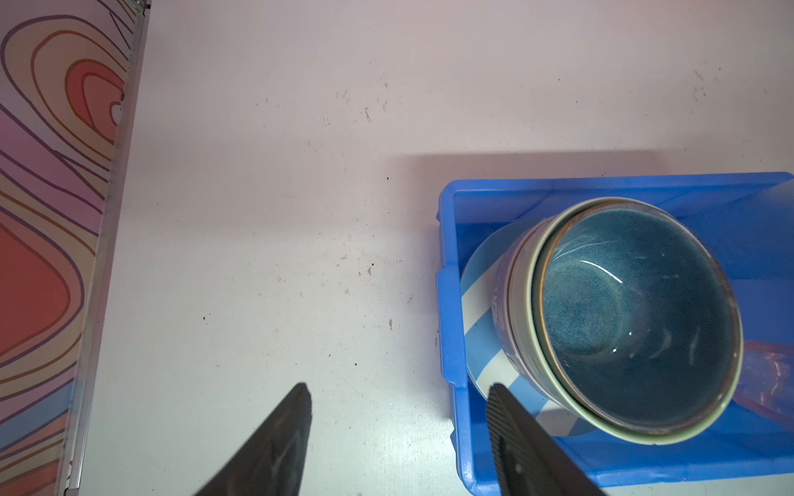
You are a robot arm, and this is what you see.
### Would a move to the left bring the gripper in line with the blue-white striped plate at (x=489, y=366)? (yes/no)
No.

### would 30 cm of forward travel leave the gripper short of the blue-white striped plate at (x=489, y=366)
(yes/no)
No.

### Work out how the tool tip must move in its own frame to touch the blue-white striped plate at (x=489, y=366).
9.1 cm to the right, 13.7 cm down, 13.3 cm forward.

